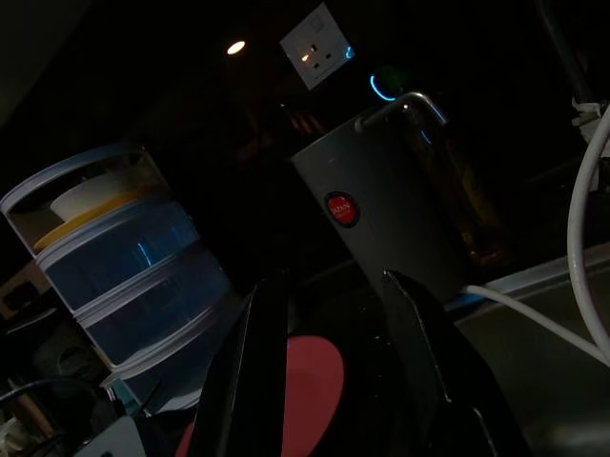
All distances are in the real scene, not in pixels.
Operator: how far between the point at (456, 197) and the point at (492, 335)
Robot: 0.160 metres
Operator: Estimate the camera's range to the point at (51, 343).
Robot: 0.690 metres
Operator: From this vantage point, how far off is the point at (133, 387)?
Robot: 0.571 metres
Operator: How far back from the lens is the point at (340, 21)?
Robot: 0.500 metres
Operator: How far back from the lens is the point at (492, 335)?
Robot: 0.419 metres
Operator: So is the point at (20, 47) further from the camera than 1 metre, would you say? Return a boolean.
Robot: false
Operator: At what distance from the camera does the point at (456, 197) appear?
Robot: 0.446 metres
